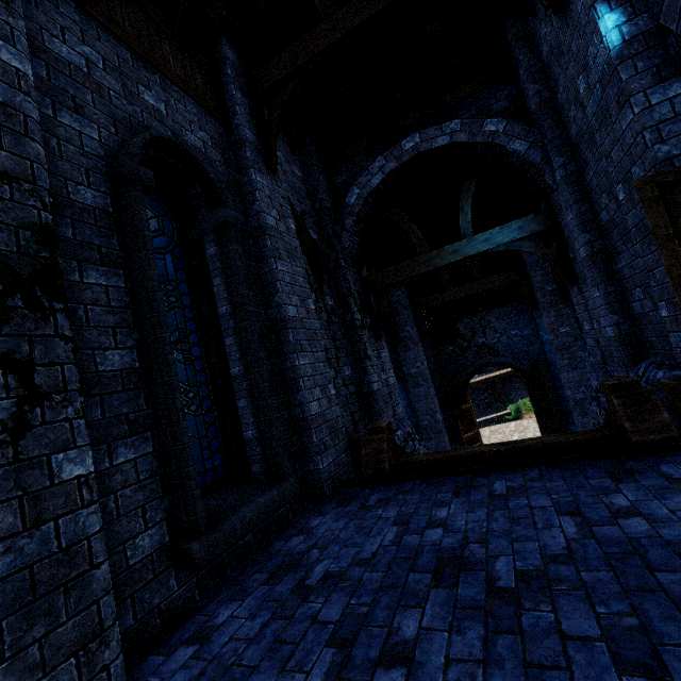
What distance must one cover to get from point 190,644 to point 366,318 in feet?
22.2

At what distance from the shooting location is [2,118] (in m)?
2.34

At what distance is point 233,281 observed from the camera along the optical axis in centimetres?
430

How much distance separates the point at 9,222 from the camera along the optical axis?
2.20m

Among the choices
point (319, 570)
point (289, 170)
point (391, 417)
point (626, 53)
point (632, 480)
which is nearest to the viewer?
point (319, 570)

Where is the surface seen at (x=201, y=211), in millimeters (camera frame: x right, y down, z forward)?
(-1810, -1685, 4438)

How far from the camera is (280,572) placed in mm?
3076

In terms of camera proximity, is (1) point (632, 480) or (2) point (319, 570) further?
(1) point (632, 480)

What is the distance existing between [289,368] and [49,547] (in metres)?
3.26

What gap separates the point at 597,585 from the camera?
202 cm

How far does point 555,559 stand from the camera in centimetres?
235

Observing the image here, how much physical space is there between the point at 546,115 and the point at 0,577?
8.89 m

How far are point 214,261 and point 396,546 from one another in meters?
3.80

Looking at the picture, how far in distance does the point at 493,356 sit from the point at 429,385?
406 cm

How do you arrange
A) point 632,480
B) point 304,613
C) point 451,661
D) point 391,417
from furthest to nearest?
point 391,417 > point 632,480 > point 304,613 > point 451,661

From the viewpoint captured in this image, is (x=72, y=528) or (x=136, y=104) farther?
(x=136, y=104)

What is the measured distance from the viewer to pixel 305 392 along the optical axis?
16.1 ft

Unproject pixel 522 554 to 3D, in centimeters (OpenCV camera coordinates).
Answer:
(133, 156, 248)

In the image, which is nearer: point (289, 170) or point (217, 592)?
point (217, 592)

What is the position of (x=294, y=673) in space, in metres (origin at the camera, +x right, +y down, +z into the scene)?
(-0.26, 1.89, 1.94)

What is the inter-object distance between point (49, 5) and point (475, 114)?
7008 millimetres

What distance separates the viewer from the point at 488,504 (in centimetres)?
338

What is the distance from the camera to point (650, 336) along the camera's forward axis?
518 centimetres
